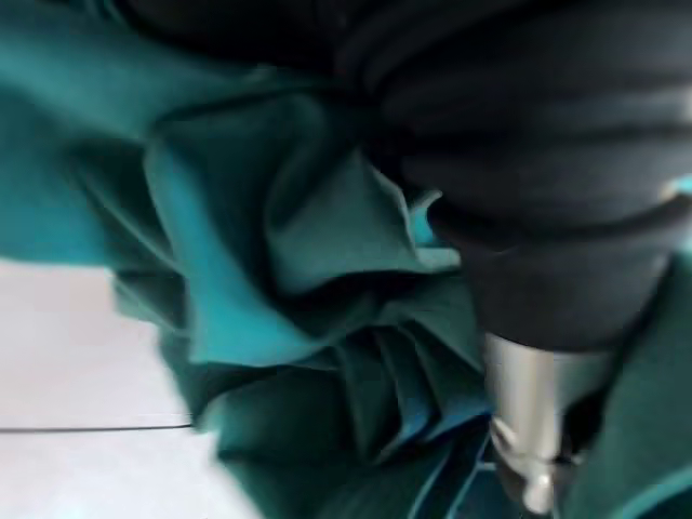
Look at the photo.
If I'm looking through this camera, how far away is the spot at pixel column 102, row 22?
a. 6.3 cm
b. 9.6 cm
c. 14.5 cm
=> a
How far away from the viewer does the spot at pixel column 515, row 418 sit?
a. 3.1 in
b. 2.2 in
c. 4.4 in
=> a
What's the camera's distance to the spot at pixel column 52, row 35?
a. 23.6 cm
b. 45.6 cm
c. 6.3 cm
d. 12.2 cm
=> c
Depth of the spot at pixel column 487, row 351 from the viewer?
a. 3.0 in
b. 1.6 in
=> a
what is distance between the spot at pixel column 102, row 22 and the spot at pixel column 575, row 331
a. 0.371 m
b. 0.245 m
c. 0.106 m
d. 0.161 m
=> c
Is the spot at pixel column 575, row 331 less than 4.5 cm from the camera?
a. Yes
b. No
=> b
